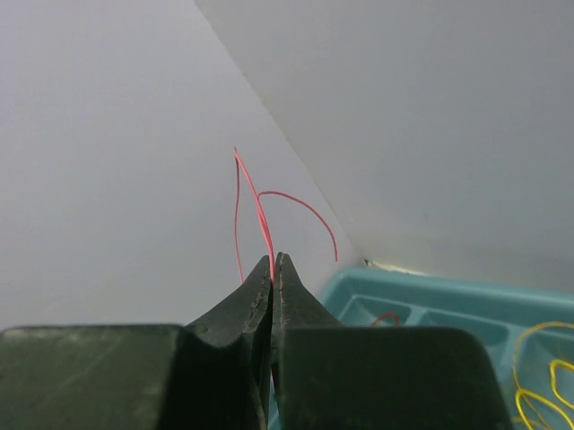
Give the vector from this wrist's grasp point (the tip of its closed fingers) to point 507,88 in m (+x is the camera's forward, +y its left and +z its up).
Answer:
(0.135, -0.182, 0.124)

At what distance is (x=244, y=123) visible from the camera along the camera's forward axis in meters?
0.555

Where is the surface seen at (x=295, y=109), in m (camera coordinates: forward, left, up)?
(0.523, -0.010, 0.159)

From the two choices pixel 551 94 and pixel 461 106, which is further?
pixel 461 106

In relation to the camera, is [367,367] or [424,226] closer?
[367,367]

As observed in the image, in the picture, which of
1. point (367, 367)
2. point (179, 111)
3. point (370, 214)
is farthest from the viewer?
point (370, 214)

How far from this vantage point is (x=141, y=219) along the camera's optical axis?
0.505 meters

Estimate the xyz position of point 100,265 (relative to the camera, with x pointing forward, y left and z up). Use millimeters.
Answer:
(489, 261, -67)

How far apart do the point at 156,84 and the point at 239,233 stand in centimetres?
25.2

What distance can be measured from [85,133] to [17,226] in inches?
5.60

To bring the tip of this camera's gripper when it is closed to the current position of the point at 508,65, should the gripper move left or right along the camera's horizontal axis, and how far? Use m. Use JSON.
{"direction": "right", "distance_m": 0.175}

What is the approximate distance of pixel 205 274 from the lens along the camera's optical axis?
56.3cm

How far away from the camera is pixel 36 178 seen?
438 millimetres

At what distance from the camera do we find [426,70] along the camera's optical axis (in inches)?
12.77

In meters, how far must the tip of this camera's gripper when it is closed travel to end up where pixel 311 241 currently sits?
0.503

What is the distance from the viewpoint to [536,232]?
0.364m

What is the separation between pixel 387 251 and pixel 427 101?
12.94 inches

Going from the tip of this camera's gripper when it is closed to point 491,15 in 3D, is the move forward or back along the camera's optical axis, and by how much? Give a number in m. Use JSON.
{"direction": "forward", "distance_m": 0.106}

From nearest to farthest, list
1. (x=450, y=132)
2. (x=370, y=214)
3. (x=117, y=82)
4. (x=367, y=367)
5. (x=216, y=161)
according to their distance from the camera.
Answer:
1. (x=367, y=367)
2. (x=450, y=132)
3. (x=117, y=82)
4. (x=216, y=161)
5. (x=370, y=214)

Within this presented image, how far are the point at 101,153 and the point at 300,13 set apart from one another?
0.308 meters

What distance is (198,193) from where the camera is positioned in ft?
1.765

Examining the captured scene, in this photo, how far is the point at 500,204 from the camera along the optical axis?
1.222 ft

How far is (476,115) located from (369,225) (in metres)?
0.308

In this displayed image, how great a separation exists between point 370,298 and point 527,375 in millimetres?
224

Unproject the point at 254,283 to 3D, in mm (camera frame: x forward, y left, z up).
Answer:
(107, 10, -20)

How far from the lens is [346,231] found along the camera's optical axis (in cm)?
67.8

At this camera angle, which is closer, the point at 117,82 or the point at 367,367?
the point at 367,367
